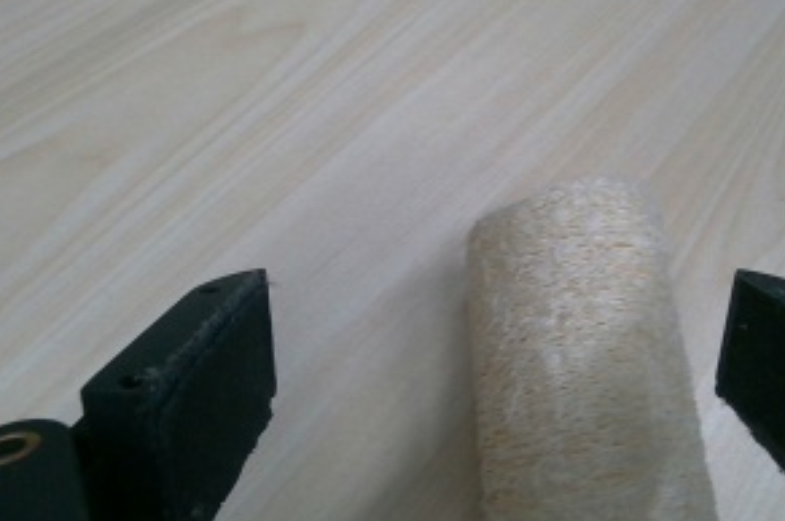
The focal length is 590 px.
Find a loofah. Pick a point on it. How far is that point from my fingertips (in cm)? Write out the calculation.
Where the fingertips would meet: pixel (496, 304), depth ≈ 11.4 cm
Loofah: pixel (598, 500), depth ≈ 10.7 cm
Ahead = object depth - fingertip depth = 10.7 - 11.4 = -0.7 cm
Right of the fingertips ≈ 1.8 cm
Down from the fingertips ≈ 3.6 cm
Distance = √(ahead² + right² + down²) = √((-0.7)² + 1.8² + 3.6²) = 4.1 cm
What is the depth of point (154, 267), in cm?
16.5
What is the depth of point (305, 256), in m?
0.171
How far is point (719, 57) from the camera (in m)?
0.220
